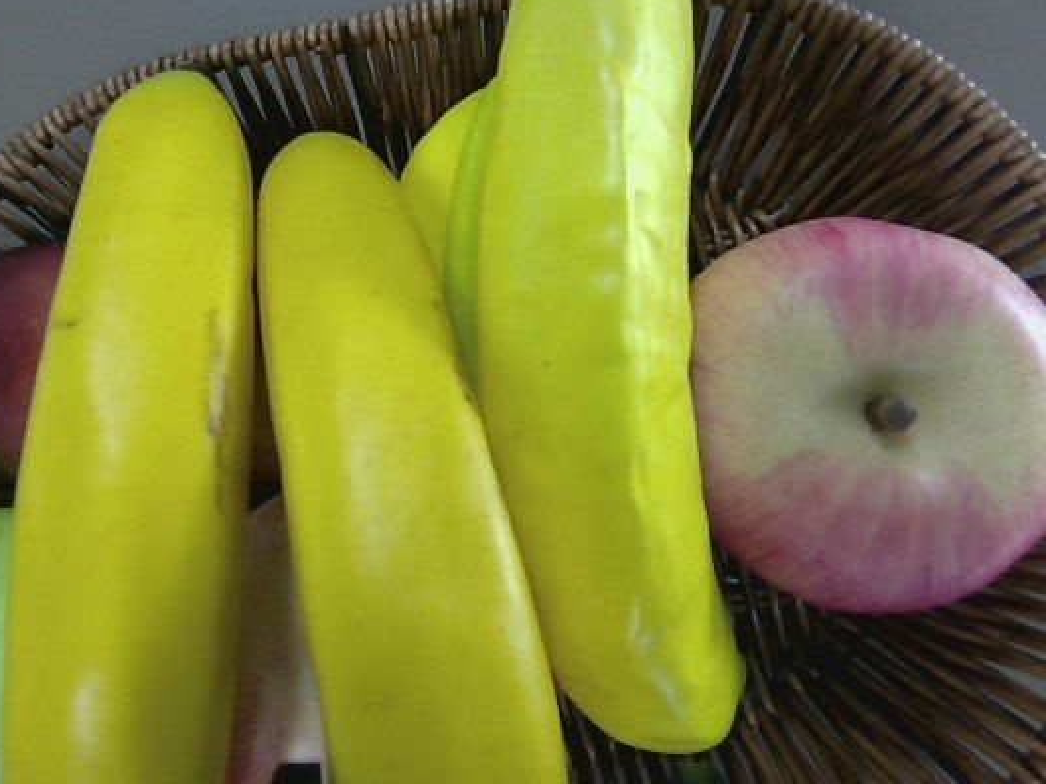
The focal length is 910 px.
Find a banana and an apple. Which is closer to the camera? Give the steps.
Banana: pixel (131, 496), depth ~ 15.0 cm
Apple: pixel (869, 354), depth ~ 17.2 cm
Compare the depths: 15.0 < 17.2
Closer to the camera: banana
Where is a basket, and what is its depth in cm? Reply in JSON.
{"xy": [829, 113], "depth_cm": 23.0}
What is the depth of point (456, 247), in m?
0.185
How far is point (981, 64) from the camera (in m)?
0.256
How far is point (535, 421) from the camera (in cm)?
16.1
